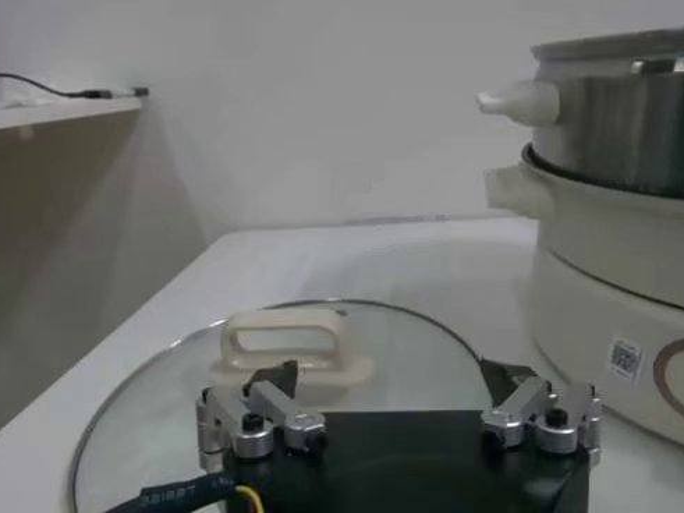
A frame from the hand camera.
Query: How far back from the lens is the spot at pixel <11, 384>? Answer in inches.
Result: about 37.5 inches
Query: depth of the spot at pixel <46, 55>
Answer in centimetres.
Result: about 68.9 centimetres
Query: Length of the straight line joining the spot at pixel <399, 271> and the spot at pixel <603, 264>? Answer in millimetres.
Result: about 286 millimetres
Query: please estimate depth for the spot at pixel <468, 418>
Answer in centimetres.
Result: about 16.5 centimetres
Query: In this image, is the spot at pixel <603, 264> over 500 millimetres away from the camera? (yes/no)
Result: no
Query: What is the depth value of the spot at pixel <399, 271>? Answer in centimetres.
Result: about 53.0 centimetres
